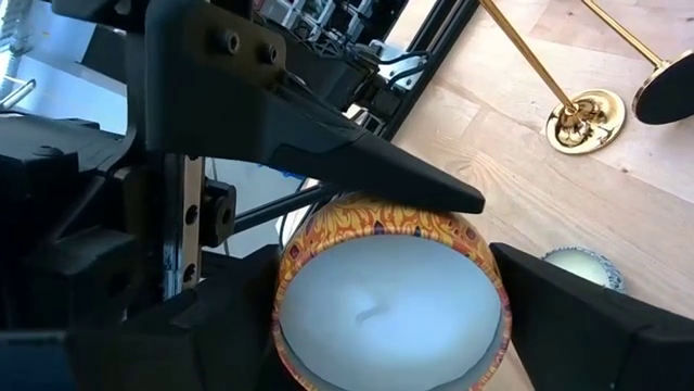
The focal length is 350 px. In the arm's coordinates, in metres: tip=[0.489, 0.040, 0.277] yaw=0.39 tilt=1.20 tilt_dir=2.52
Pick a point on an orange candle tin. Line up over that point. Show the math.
Orange candle tin: pixel (389, 299)
Where the gripper would land: (383, 257)
Error right in the image ≈ 0.010 m
Error up in the image ≈ -0.016 m
Image right, in the arm's axes = (cos(yaw), sin(yaw)) = (cos(0.39), sin(0.39)) = (0.925, 0.380)
Image up, in the arm's axes = (-sin(yaw), cos(yaw)) = (-0.380, 0.925)
Move = error right × image right + error up × image up = 0.010 × (0.925, 0.380) + (-0.016) × (-0.380, 0.925) = (0.015, -0.011) m
New position = tip + move = (0.489, 0.040) + (0.015, -0.011) = (0.504, 0.029) m
Length of the move = √(0.015² + (-0.011)²) = 0.019 m
Lined up before the move (within 0.02 m)? 0.019 < 0.02, so yes
